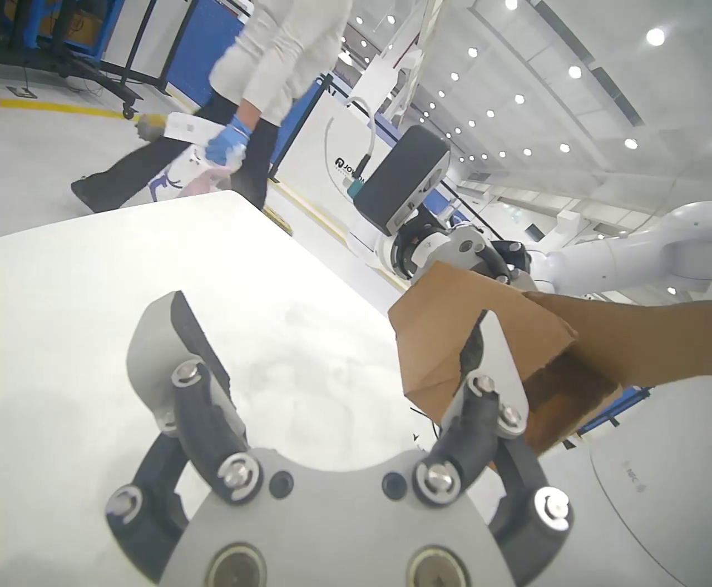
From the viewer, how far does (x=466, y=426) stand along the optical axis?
0.071 metres

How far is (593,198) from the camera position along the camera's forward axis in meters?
4.830

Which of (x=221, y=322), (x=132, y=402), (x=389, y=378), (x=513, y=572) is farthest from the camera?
(x=389, y=378)

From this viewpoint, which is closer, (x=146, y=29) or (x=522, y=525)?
(x=522, y=525)

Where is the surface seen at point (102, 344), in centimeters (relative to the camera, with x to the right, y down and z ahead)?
(-22.5, 4.4, 24.0)

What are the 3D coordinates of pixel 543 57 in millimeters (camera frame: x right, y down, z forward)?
(3035, -3600, 3597)

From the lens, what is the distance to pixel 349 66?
15.209 feet

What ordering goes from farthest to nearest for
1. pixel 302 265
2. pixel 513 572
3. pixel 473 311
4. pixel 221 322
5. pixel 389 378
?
pixel 302 265
pixel 389 378
pixel 221 322
pixel 473 311
pixel 513 572

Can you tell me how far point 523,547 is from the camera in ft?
0.176

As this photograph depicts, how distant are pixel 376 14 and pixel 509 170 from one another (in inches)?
168.62

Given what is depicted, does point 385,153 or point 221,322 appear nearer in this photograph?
point 221,322

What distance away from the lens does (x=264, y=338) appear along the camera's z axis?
39.3 cm

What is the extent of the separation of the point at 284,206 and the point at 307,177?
1.792 ft

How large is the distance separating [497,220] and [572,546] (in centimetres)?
682.4

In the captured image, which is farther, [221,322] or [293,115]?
[293,115]

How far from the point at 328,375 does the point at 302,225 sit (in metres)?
2.429

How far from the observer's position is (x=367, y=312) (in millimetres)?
709

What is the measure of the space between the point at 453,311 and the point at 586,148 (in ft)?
21.982

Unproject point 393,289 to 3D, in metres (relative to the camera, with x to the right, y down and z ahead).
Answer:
(0.623, -0.099, 3.116)

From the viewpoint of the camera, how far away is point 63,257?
0.870 feet

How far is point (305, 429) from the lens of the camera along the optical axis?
329mm

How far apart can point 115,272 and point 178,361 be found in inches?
12.21

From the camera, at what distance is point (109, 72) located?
2.102m
